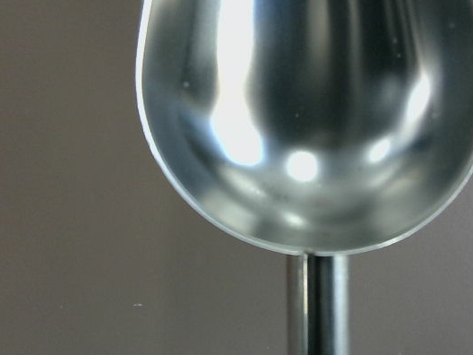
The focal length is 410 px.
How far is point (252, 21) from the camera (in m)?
0.148
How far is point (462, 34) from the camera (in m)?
0.198
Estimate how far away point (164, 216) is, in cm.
29.0
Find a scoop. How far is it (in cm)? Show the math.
Pixel: (316, 92)
Endpoints: (165, 173), (469, 173)
Size in pixels = 469 − 165 = 304 px
Physical size ≈ 12.1 cm
Depth = focal length × physical size ÷ size in pixels = 410 × 12.1 ÷ 304 = 16.3 cm
